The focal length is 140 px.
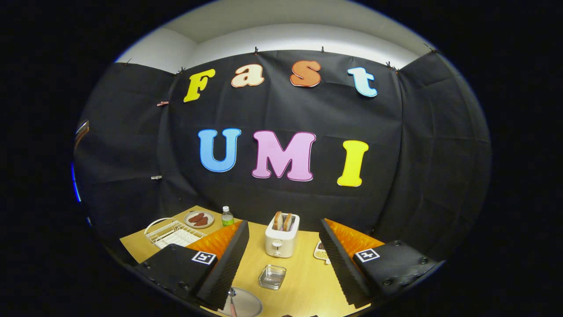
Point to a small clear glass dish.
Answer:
(272, 277)

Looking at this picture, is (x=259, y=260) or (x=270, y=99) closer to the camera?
(x=259, y=260)

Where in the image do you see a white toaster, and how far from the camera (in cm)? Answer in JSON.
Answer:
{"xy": [282, 239], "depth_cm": 45.6}

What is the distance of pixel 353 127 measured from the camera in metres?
0.713

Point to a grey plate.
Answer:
[244, 304]

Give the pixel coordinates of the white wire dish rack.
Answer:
(172, 233)

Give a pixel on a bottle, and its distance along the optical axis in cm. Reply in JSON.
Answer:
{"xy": [227, 216], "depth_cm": 58.2}

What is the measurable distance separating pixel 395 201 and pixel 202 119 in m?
1.429

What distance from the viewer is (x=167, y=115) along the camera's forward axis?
0.892m

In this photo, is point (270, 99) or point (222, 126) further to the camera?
point (222, 126)

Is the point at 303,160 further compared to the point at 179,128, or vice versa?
the point at 179,128

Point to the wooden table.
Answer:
(303, 281)

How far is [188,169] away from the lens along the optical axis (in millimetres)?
913

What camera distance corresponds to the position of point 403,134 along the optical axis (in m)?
0.662

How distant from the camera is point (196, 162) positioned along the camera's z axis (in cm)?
88.9

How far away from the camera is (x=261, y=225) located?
760mm

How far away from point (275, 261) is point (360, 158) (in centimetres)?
72.8

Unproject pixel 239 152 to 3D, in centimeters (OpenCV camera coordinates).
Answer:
(-26.8, -8.2, 82.4)

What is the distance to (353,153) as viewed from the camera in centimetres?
73.1

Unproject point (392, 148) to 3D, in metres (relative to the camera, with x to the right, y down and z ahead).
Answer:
(0.645, -0.111, 0.691)

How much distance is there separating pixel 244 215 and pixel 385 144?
102.6 centimetres

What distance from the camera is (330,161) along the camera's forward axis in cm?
75.4

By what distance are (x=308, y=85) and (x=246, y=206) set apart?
934 millimetres
